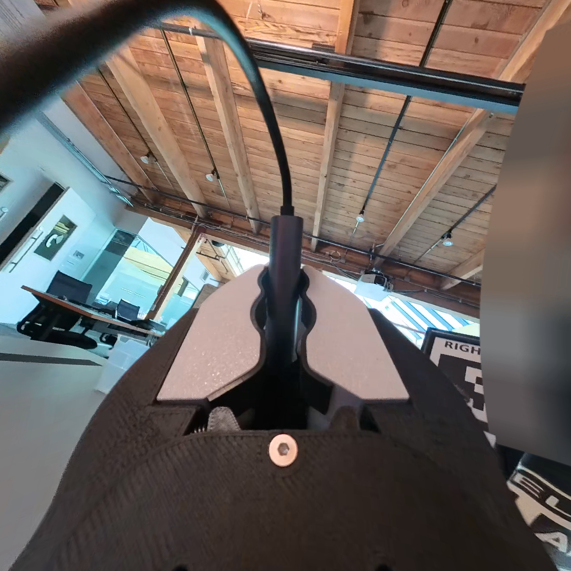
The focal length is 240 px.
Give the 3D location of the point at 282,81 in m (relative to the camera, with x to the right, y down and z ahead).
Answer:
(-0.035, -2.066, 2.428)

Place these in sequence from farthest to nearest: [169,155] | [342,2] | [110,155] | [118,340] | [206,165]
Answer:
[110,155]
[206,165]
[169,155]
[342,2]
[118,340]

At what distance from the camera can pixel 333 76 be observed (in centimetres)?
185.8

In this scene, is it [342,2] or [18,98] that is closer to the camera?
[18,98]

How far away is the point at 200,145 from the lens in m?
3.65

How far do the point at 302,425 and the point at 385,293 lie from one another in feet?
13.54

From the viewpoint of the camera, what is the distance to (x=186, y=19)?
2217mm

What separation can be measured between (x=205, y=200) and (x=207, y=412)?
17.904 feet

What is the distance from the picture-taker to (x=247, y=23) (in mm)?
2099

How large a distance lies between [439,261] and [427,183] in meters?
1.79

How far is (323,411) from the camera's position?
73 millimetres

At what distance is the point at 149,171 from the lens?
186.39 inches

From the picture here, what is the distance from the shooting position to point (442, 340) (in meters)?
0.63

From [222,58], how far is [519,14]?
7.702 ft

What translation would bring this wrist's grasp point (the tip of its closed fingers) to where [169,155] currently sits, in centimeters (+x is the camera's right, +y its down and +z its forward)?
(-178.6, -200.2, 355.2)

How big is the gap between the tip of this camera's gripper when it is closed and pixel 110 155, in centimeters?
608.3

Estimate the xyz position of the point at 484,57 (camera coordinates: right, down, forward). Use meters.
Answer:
(1.482, -1.694, 1.783)

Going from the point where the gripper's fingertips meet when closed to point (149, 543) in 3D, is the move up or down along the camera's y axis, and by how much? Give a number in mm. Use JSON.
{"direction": "down", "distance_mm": 51}

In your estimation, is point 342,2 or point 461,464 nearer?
point 461,464

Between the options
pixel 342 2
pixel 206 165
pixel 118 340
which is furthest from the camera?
pixel 206 165

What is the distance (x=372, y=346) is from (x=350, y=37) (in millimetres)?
2656

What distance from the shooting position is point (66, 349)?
663mm

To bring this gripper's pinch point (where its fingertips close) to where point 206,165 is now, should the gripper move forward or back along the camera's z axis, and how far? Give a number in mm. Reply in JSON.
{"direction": "forward", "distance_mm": 3851}

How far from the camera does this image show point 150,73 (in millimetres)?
2856

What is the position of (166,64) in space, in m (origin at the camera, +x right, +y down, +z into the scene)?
(-1.344, -2.483, 2.697)

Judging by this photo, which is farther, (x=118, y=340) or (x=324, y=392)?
(x=118, y=340)

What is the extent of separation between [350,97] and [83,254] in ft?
18.02
